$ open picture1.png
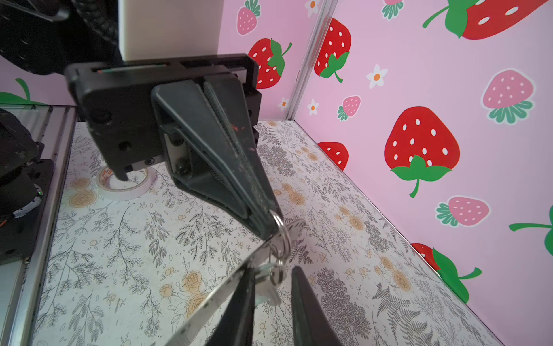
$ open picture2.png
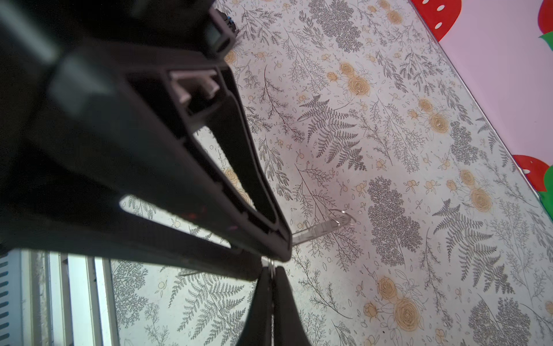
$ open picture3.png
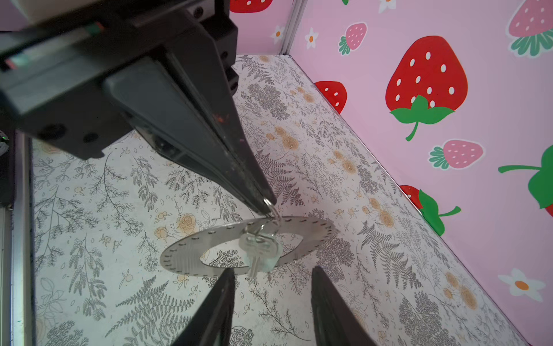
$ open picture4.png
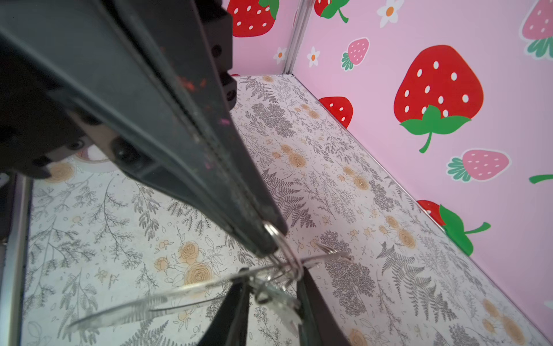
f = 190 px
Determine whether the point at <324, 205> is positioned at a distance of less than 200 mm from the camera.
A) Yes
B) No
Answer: B
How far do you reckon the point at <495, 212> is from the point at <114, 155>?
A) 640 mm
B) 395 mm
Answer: A
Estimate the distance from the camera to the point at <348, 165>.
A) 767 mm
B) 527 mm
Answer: B
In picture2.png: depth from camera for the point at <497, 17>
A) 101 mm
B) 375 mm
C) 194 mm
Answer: B
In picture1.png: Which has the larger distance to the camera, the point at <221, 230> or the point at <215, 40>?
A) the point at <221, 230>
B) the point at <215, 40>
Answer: A
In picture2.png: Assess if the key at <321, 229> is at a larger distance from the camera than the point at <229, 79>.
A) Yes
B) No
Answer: A
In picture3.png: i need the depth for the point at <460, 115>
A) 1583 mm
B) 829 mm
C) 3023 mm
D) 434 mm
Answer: D
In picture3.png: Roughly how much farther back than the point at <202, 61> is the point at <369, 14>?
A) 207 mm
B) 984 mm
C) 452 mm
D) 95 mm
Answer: C
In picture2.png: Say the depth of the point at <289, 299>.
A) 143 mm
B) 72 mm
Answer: B
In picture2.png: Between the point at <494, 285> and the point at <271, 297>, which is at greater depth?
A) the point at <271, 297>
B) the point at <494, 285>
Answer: B
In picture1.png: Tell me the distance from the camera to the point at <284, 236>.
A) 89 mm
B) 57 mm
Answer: A
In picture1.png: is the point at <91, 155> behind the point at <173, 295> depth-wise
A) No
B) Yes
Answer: B
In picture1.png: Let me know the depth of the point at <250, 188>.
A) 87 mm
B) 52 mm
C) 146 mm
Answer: A
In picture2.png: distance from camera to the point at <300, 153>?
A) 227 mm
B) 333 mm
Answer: B
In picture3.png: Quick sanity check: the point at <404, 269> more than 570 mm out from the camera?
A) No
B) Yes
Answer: A
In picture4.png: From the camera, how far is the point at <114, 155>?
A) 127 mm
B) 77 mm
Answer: B
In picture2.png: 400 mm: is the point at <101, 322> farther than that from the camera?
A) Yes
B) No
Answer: B
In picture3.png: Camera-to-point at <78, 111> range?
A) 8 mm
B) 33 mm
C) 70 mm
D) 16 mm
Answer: C
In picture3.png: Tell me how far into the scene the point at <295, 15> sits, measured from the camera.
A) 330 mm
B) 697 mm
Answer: B
